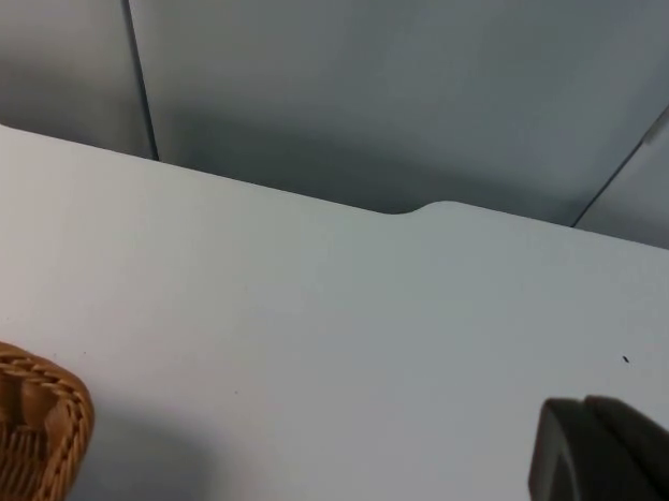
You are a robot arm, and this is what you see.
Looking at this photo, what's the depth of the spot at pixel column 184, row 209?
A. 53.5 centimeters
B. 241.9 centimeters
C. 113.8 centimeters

A

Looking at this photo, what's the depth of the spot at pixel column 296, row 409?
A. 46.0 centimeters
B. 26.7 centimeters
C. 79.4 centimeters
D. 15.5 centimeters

A

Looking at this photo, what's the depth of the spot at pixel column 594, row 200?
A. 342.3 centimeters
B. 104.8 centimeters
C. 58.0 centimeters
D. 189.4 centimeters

C

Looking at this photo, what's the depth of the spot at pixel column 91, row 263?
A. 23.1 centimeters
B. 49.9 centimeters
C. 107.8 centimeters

B

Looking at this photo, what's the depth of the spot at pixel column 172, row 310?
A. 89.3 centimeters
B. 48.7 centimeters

B

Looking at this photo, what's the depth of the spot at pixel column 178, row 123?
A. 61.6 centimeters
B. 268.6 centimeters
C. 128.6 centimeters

A

